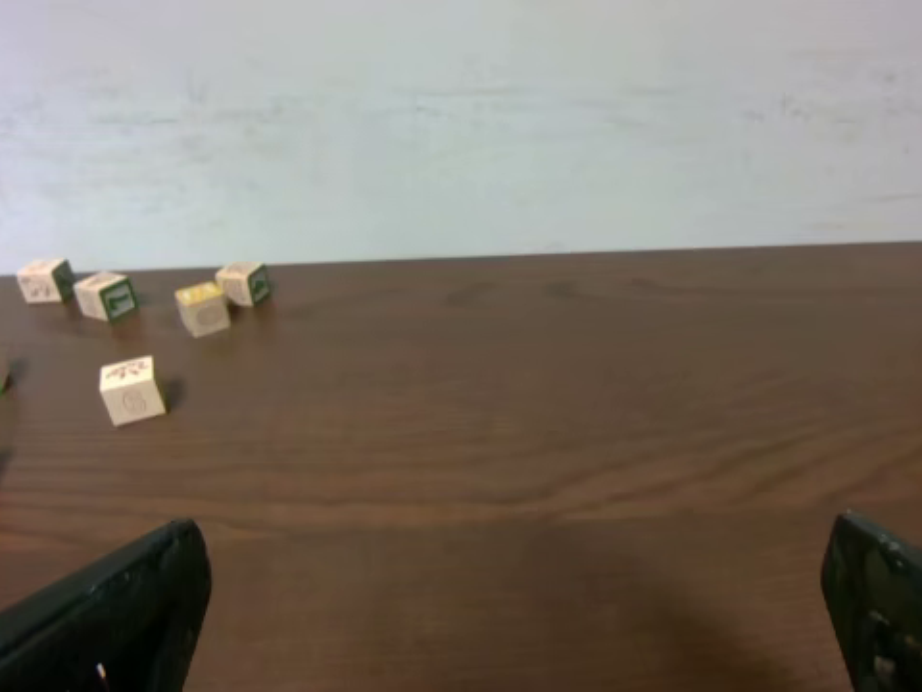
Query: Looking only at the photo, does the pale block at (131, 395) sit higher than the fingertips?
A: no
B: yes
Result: B: yes
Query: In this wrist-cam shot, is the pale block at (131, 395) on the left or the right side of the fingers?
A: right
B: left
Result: B: left
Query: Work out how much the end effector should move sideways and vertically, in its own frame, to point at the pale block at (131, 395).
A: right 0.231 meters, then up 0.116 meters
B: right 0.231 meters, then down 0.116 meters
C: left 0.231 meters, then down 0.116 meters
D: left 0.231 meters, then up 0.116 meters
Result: C: left 0.231 meters, then down 0.116 meters
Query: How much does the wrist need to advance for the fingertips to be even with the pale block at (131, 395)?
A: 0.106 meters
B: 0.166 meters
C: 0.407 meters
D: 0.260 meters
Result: D: 0.260 meters
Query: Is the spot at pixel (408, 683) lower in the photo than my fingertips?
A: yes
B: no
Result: A: yes
